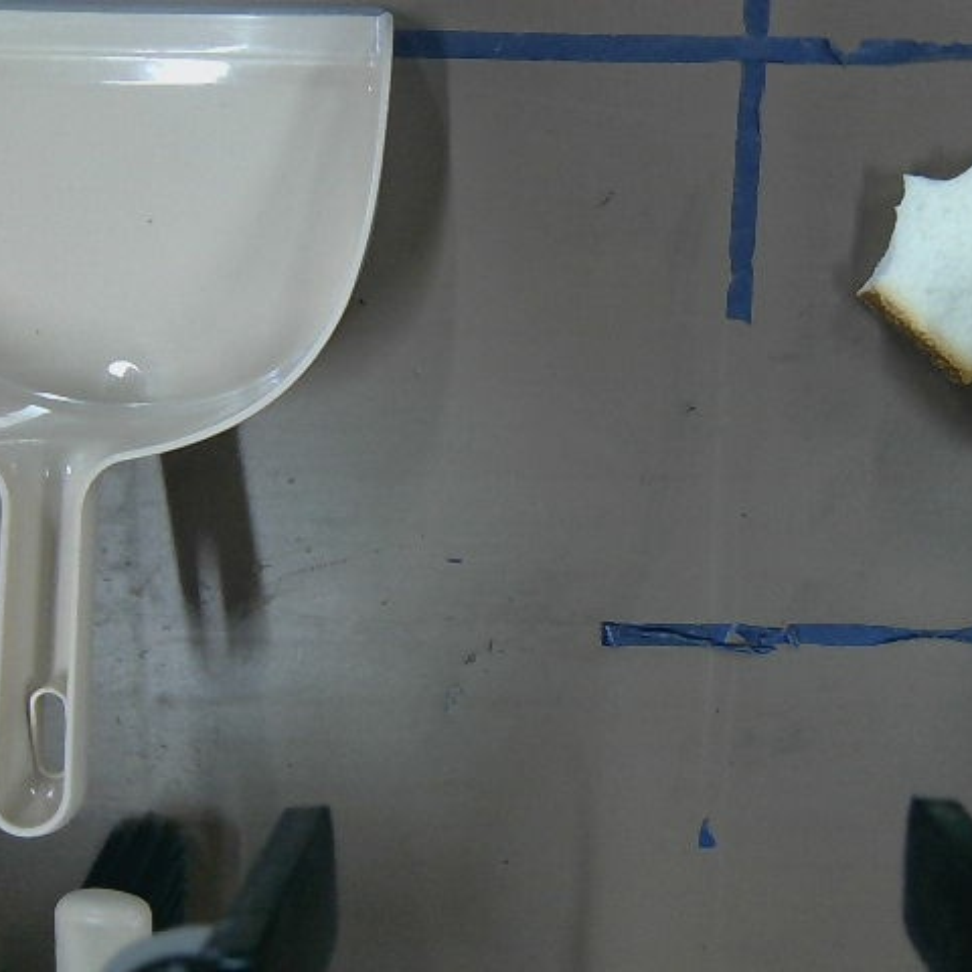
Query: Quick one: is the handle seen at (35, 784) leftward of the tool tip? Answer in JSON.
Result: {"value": true}
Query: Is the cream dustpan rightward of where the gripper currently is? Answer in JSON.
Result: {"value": false}
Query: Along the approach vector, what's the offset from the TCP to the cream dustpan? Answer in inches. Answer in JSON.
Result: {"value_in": 8.9}
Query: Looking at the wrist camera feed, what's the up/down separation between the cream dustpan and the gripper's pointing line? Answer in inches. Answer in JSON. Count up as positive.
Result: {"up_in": 6.1}
